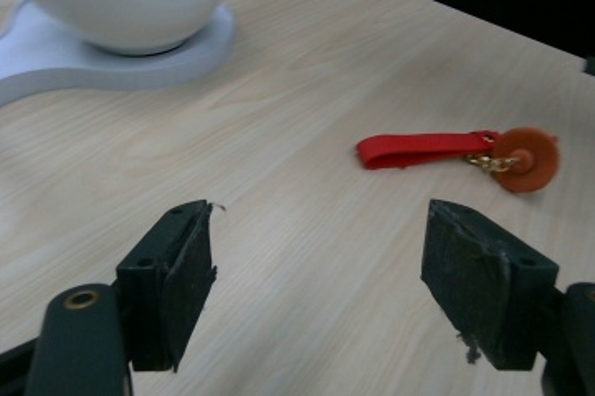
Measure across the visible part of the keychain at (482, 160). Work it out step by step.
Real span ≈ 11.7 cm
Opposite edges: (361, 160), (559, 160)
Span in the image = 559 − 361 = 198 px
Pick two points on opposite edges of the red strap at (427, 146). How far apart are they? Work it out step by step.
Real span ≈ 1.8 cm
Opposite edges: (427, 135), (429, 161)
Span in the image = √((429 − 427)² + (161 − 135)²) = 26 px
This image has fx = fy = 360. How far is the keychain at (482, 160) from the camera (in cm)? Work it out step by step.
Depth = focal length × real span ÷ span in the image = 360 × 11.7 ÷ 198 = 21.3 cm
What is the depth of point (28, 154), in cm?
20.3
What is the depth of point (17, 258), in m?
0.16
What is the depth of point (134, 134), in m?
0.23
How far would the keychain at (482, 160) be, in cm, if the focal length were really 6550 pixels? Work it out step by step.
Depth = focal length × real span ÷ span in the image = 6550 × 11.7 ÷ 198 = 387.0 cm
